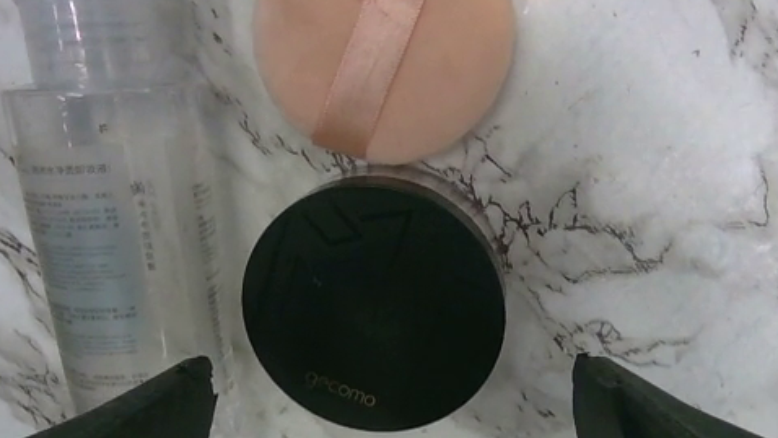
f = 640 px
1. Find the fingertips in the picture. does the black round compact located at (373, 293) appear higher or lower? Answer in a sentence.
The black round compact located at (373, 293) is higher in the picture.
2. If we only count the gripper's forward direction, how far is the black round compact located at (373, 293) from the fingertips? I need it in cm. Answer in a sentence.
That'd be 1.2 cm.
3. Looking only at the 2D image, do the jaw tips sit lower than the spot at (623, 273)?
Yes.
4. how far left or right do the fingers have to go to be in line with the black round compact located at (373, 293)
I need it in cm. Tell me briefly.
About 0.5 cm left, I think.
